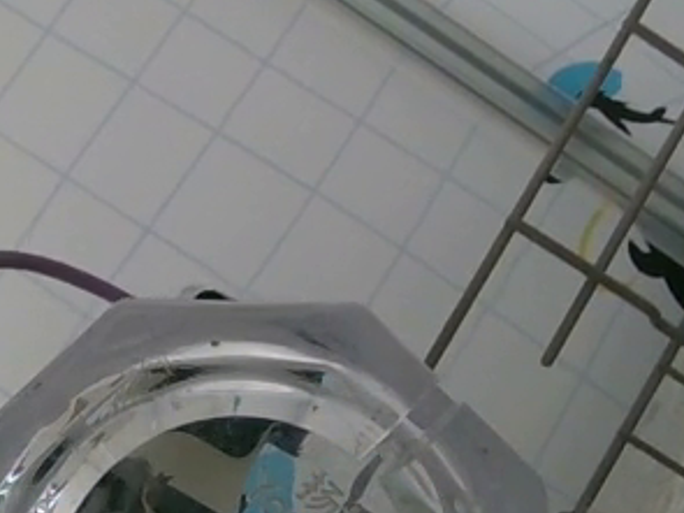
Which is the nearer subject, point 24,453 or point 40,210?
point 24,453

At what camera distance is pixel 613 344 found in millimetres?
754

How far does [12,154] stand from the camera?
2.149 feet

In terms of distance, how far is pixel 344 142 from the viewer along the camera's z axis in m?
0.716

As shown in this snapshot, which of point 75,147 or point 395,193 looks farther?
point 395,193

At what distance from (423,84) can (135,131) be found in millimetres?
231

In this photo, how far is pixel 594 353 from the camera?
2.459 feet

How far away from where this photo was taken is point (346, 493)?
106mm

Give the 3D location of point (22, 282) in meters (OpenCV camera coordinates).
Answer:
(-0.237, 0.019, 0.650)

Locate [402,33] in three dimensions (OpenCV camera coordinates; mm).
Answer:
(45, -172, 707)

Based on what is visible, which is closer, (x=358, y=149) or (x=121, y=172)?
(x=121, y=172)

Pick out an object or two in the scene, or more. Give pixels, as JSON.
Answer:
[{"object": "clear faceted glass", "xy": [226, 446]}]

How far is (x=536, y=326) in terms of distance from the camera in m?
0.740

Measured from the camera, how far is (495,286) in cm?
73.5

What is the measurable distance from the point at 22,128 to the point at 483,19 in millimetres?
355

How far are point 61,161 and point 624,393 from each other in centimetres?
47.6

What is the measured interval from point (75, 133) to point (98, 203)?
56 millimetres

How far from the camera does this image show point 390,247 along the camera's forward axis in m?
0.718
